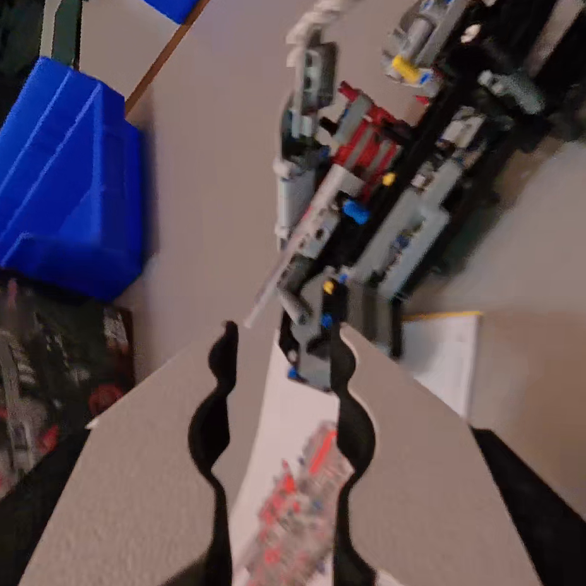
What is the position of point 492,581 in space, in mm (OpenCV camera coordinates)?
(27, 39, 63)

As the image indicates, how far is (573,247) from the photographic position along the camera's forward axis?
0.668ft

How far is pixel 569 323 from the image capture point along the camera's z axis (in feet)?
0.64

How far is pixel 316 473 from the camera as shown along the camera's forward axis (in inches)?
9.66

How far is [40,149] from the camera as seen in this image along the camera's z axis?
576 millimetres

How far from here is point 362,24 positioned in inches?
13.72

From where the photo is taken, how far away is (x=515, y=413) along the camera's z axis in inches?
7.59

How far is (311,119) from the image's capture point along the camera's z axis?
22.5cm

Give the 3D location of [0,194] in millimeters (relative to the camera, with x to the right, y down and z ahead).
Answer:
(-336, -104, 608)

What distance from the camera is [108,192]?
0.46 m

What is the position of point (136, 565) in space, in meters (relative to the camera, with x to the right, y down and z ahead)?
(-0.022, 0.038, 0.064)

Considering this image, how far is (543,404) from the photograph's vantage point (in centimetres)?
18.8
